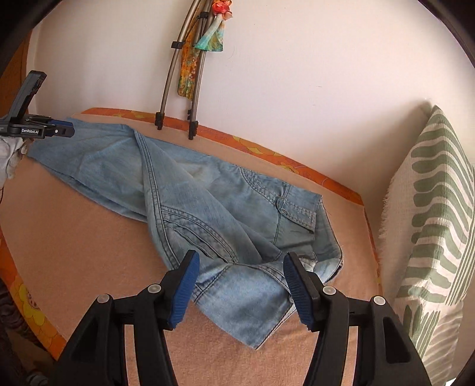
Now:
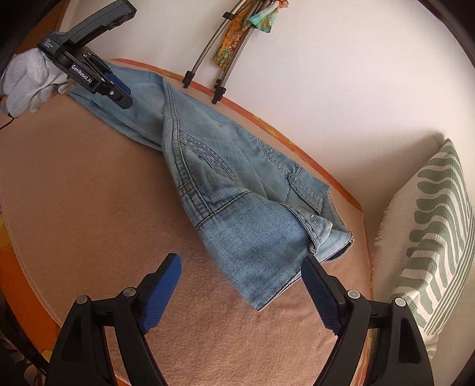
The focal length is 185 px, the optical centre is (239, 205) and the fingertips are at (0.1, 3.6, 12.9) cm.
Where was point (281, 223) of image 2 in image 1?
[260, 286]
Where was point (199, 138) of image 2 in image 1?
[180, 206]
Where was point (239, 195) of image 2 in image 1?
[219, 274]
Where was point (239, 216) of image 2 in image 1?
[223, 289]
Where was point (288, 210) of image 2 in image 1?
[265, 273]
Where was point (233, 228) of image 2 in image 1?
[222, 298]
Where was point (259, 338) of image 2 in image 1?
[267, 361]
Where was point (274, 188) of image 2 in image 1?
[261, 227]
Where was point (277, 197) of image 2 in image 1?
[263, 240]
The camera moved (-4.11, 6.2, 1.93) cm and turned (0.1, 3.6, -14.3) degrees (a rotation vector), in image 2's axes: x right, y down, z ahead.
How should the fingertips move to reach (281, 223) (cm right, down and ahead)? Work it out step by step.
Same point in image 1: (260, 286)
Lens distortion: too large to triangulate
Estimated depth ≈ 14.0 cm
Right of the camera = (x − centre x) × depth ÷ focal length = (281 − 239) × 14.0 ÷ 185 = 3.2 cm
Down from the camera = (y − centre y) × depth ÷ focal length = (223 − 205) × 14.0 ÷ 185 = 1.4 cm
From the fingertips = (right, down, depth) − fingertips = (3.2, 1.4, 14.0) − (0.1, 3.6, 12.9) = (3.1, -2.2, 1.1) cm
Between the fingers? no
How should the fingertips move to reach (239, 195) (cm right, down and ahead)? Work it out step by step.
Same point in image 1: (219, 274)
Lens distortion: small
Corrected for the turn = (219, 274) rotated by (-0.1, -3.6, 14.3) degrees = (191, 267)
Parallax in y = 267 − 195 = 72 px
Pixels from centre = 267 − 205 = 62 px
Depth = (focal length × move down − pixels from centre × move ahead) ÷ parallax = (185 × 6.2 − 62 × 1.93) ÷ 72 = (1147 − 119.66) ÷ 72 = 1027.34 ÷ 72 = 14.3 cm
Right of the camera = (x − centre x) × depth ÷ focal length = (239 − 239) × 14.3 ÷ 185 = 0.0 cm
Down from the camera = (y − centre y) × depth ÷ focal length = (195 − 205) × 14.3 ÷ 185 = -0.8 cm
From the fingertips = (right, down, depth) − fingertips = (0.0, -0.8, 14.3) − (0.1, 3.6, 12.9) = (-0.1, -4.4, 1.4) cm
Between the fingers? no
